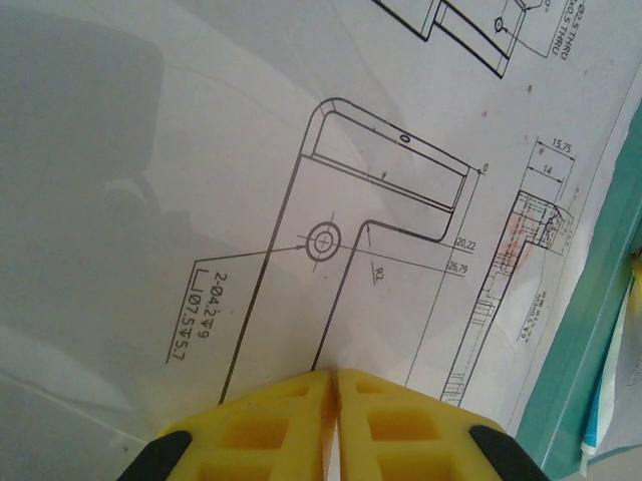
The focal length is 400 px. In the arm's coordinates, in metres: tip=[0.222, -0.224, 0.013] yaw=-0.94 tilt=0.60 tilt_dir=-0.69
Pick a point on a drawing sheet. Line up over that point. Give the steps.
Drawing sheet: at (257, 192)
Going straight down, the gripper lands at: (328, 386)
Error right in the image ~ -0.015 m
Error up in the image ~ 0.048 m
Image right, in the arm's axes = (cos(yaw), sin(yaw)) = (cos(-0.94), sin(-0.94)) = (0.590, -0.808)
Image up, in the arm's axes = (-sin(yaw), cos(yaw)) = (0.808, 0.590)
Move = error right * image right + error up * image up = -0.015 * (0.590, -0.808) + 0.048 * (0.808, 0.590) = (0.030, 0.040) m
New position = tip + move = (0.222, -0.224) + (0.030, 0.040) = (0.252, -0.184) m
Distance to move = sqrt(0.030**2 + 0.040**2) = 0.050 m
Lined up before the move (within 0.02 m)? 0.050 >= 0.02, so no
